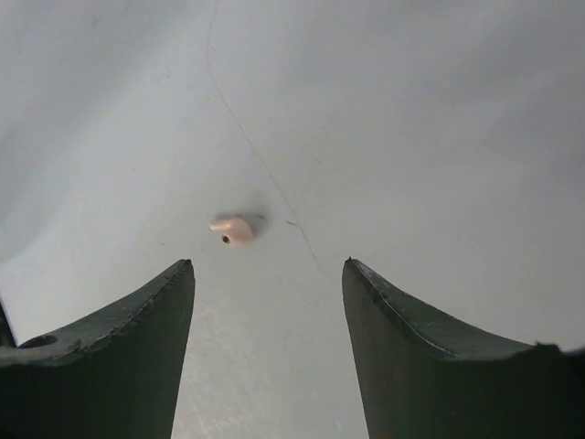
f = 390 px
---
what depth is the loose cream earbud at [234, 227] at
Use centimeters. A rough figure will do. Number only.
23

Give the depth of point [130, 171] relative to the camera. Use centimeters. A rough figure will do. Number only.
27

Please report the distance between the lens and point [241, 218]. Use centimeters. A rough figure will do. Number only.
24

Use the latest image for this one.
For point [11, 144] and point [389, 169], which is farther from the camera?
point [11, 144]

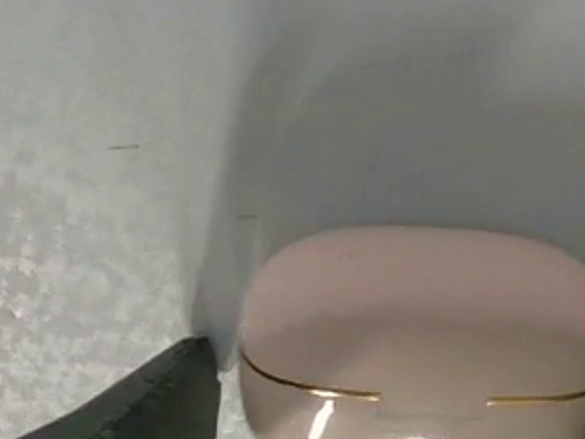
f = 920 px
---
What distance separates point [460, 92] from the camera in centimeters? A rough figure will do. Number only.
12

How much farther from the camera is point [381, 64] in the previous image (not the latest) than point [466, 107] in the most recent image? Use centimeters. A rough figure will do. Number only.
7

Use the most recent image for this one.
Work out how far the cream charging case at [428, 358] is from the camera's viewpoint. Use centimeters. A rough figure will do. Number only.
12

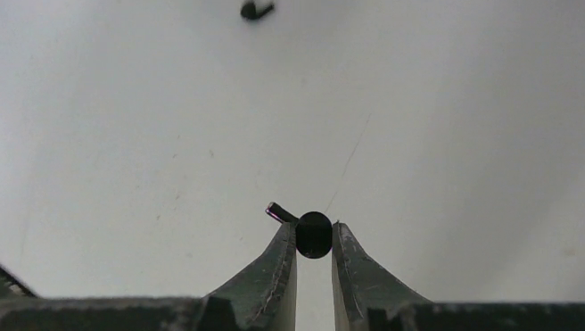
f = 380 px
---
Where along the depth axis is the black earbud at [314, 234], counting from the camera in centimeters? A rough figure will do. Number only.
14

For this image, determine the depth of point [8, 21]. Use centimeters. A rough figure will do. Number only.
41

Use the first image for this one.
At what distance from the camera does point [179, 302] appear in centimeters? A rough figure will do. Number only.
12

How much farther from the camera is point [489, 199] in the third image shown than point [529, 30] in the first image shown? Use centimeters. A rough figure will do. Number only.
14

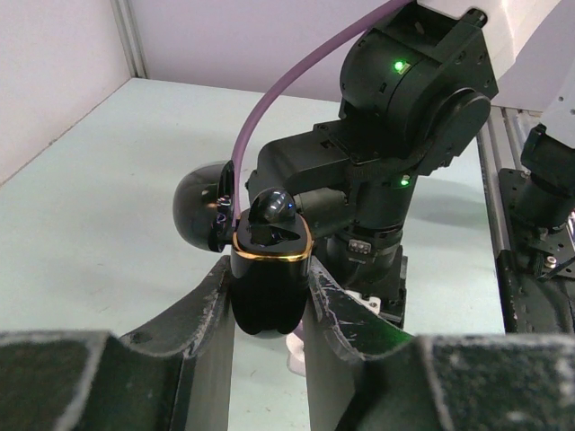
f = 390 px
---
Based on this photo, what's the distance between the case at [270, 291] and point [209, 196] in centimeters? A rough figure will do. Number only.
3

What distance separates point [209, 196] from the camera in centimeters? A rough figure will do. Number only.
10

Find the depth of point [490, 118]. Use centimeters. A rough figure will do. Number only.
71

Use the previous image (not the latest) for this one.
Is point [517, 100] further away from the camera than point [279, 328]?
yes

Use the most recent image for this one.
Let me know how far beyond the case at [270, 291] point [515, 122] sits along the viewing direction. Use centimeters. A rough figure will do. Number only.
60

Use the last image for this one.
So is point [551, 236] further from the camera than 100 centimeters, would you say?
no

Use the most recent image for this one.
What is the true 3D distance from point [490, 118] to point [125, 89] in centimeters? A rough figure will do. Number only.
72

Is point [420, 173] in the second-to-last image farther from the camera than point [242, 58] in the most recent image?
no

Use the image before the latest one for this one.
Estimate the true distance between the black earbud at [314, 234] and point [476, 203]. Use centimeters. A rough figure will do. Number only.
22

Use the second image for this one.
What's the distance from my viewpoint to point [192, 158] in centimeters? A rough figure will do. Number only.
13

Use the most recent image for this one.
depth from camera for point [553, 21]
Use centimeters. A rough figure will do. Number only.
63

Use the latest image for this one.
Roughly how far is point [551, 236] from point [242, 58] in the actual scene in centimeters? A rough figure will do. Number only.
64

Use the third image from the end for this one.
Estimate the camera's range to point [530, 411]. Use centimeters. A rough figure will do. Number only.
12

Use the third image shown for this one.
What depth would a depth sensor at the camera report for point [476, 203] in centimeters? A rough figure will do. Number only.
31

